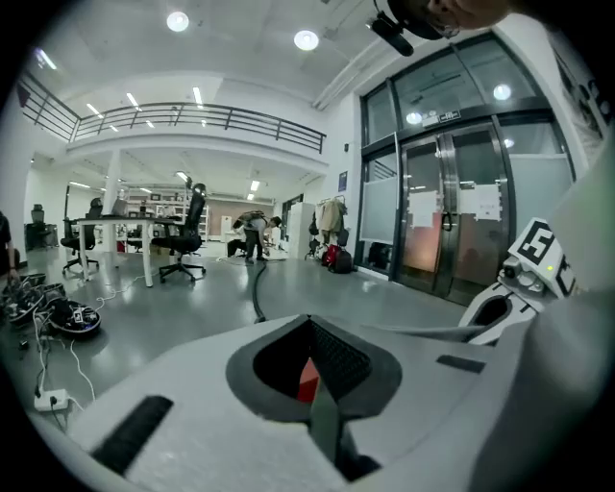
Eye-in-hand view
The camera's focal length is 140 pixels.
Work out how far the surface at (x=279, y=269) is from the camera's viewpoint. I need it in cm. 257.5 cm
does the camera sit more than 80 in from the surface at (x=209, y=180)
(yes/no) yes
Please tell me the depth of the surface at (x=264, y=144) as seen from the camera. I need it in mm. 2872 mm
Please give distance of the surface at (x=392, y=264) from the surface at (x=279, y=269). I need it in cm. 201.8 cm
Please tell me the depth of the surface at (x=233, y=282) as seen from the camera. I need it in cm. 168.8 cm
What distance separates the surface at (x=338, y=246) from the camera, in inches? 116.4 in
